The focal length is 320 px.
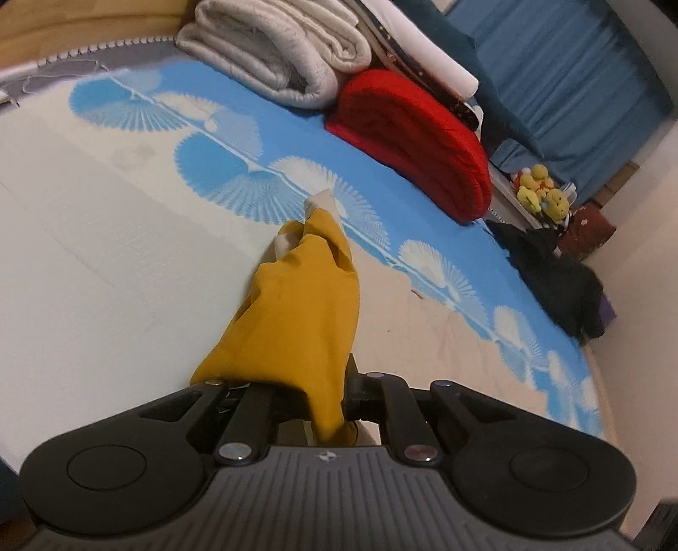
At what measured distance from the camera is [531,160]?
1.741 metres

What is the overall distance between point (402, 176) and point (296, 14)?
23.86 inches

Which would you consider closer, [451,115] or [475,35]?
[451,115]

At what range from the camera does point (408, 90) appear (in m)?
0.747

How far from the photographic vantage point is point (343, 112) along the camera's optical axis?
2.632ft

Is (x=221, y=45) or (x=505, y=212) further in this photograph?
(x=505, y=212)

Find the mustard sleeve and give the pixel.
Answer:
(305,313)

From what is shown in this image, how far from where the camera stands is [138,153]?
38.5 centimetres

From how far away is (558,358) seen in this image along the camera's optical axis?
2.727 feet

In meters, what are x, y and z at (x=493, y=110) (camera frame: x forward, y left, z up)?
(0.868, -0.564, 0.604)

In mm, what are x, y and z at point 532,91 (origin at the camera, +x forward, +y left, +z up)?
(1469, -1325, 1269)

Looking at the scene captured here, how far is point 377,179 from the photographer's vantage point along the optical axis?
802mm

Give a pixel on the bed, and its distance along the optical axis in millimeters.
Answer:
[85,263], 253 millimeters

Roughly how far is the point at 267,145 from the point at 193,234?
0.330 metres

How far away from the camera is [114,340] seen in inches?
9.17

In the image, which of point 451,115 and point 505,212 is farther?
point 505,212

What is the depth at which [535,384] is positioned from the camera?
2.063 feet

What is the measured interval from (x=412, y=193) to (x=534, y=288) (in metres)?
0.636

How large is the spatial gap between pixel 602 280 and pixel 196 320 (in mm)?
2055
